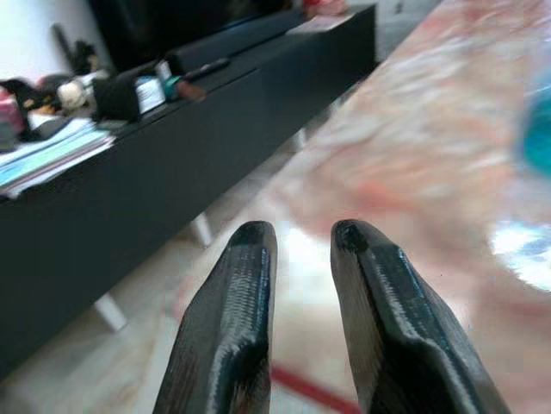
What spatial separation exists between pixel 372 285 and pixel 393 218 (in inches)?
5.66

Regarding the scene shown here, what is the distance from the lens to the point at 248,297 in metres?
0.062

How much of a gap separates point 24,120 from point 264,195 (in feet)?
2.306

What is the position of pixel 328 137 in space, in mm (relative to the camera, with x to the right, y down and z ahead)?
(42, -61, 304)

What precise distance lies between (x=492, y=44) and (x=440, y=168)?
25.5 centimetres

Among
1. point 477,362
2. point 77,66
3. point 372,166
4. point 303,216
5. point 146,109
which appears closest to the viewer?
point 477,362

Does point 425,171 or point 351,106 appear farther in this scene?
point 351,106

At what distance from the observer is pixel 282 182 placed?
25.7 centimetres

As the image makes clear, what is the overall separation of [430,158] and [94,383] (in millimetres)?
1008

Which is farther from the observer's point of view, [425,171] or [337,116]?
[337,116]

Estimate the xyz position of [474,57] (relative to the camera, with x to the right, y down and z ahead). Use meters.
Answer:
(0.205, -0.158, 0.370)

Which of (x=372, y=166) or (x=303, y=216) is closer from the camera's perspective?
(x=303, y=216)

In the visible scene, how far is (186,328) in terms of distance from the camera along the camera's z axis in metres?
0.062

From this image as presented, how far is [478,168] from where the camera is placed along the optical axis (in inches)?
9.17

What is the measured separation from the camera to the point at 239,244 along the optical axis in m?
0.075

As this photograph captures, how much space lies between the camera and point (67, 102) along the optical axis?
3.179 ft

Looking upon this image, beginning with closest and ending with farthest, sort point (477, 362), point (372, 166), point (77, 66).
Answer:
point (477, 362) → point (372, 166) → point (77, 66)

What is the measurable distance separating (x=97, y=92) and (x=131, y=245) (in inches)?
15.27

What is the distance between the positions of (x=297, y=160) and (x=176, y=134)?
2.336ft

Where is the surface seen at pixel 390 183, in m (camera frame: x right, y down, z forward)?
(0.073, -0.016, 0.232)

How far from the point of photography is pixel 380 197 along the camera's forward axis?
221 millimetres

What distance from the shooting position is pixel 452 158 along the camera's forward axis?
0.810ft

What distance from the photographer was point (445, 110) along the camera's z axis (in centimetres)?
30.7
